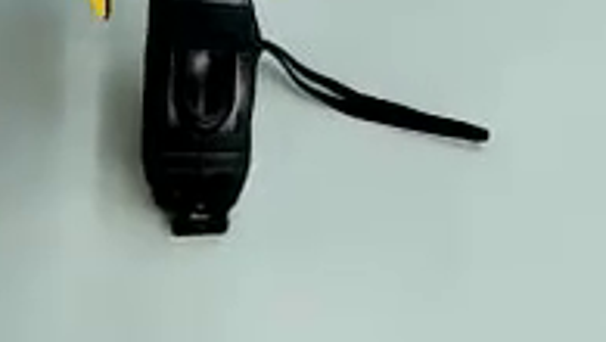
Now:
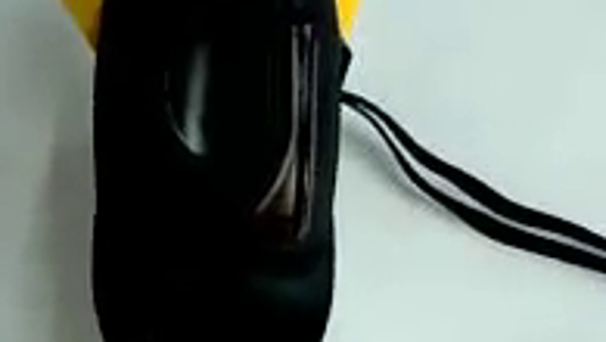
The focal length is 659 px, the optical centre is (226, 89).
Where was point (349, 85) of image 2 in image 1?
[262, 37]
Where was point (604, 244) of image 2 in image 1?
[423, 115]
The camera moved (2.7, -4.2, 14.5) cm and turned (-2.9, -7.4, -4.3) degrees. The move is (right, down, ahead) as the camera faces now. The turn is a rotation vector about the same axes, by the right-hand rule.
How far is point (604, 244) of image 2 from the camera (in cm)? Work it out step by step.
Same point in image 1: (423, 115)
Lens distortion: too large to triangulate
Depth ≈ 17.7 cm
